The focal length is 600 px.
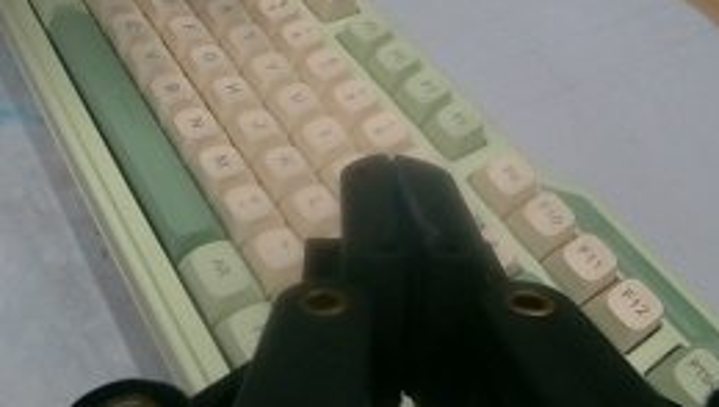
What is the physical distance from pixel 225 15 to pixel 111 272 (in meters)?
0.112

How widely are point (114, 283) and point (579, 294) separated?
5.86 inches

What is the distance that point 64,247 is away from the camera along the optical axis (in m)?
0.198

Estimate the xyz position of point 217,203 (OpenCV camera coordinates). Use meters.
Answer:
(-0.046, 0.000, 0.191)

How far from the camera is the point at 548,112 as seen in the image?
298 millimetres

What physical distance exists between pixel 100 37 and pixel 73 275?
9.3 cm

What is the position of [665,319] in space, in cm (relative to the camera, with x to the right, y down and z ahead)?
(9.7, 3.7, 19.5)

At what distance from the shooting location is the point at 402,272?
0.083 meters

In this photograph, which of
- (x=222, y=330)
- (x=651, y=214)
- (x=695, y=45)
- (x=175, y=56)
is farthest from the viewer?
(x=695, y=45)

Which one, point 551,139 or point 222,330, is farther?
point 551,139

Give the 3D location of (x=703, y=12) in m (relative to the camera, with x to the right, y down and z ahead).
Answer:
(0.245, -0.136, 0.430)

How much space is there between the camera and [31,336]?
0.178 metres

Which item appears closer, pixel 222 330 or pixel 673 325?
pixel 222 330

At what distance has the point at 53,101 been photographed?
0.688ft

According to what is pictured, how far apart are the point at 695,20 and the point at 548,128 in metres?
0.176

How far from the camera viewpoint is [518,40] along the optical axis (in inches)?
13.01

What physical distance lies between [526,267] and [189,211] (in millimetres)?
108

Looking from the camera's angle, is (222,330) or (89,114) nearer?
(222,330)

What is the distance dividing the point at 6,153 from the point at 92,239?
0.166 feet

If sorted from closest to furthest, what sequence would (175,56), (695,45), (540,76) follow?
(175,56) → (540,76) → (695,45)

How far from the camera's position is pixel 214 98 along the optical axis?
0.215 m

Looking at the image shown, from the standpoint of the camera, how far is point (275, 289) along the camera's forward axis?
0.572 ft

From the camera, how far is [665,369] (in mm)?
180
